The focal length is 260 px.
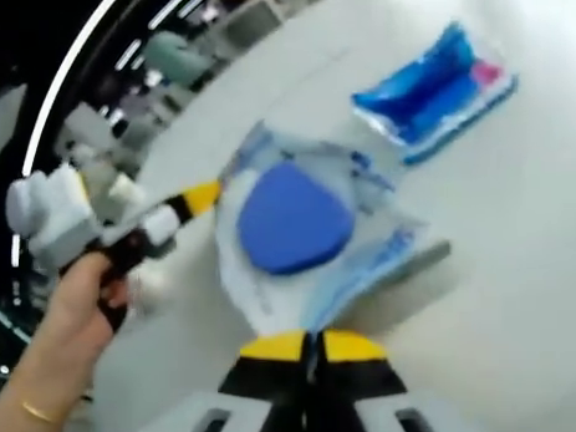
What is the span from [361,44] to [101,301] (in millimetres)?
418

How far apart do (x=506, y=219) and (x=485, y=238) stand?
1.7cm

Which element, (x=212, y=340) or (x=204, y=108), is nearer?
(x=212, y=340)

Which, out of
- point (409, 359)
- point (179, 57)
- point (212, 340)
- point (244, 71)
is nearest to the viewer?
point (409, 359)

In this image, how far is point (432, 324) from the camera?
0.357 ft

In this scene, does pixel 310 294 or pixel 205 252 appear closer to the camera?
pixel 310 294

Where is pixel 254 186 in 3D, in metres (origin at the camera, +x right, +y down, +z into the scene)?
(-0.028, -0.025, 0.220)

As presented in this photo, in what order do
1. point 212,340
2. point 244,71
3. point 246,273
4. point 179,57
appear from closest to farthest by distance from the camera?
point 246,273, point 212,340, point 244,71, point 179,57

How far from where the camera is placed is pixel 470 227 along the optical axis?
118mm

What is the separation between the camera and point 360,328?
0.437 feet

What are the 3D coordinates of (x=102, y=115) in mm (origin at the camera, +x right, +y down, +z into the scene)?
(-3315, -1750, 3579)

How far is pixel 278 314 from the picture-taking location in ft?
0.454

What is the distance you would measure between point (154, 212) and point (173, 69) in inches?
102.39

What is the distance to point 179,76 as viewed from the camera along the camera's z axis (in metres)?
2.197

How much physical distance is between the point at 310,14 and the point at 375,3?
301mm

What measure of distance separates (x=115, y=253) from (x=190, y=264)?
13.2 cm

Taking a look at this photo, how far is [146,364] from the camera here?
25.3cm

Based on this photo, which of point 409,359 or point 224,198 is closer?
point 409,359

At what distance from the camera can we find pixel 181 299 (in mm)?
262

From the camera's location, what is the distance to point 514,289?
88 mm

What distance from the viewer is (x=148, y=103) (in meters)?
2.897

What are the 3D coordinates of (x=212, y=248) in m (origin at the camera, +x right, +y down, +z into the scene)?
(-0.080, 0.034, 0.269)
